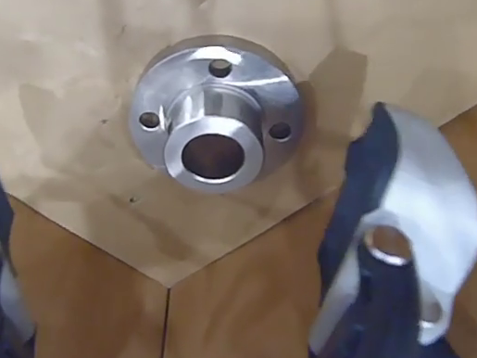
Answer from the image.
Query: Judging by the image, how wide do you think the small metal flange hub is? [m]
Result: roughly 0.056 m
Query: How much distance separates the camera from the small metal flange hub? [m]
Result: roughly 0.123 m
